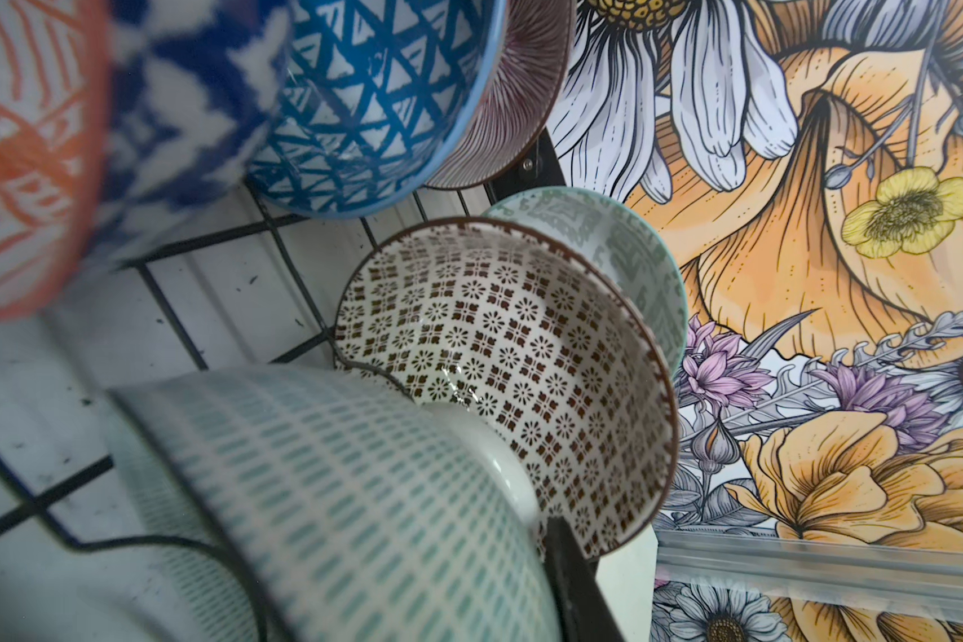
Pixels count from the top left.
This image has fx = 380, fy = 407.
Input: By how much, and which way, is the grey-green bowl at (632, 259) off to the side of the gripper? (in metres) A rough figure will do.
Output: 0.06 meters right
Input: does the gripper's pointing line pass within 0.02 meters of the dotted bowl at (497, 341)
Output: yep
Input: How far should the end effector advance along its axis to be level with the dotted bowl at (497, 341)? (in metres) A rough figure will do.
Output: approx. 0.09 meters
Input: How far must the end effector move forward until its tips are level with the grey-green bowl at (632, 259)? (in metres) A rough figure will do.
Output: approx. 0.11 meters
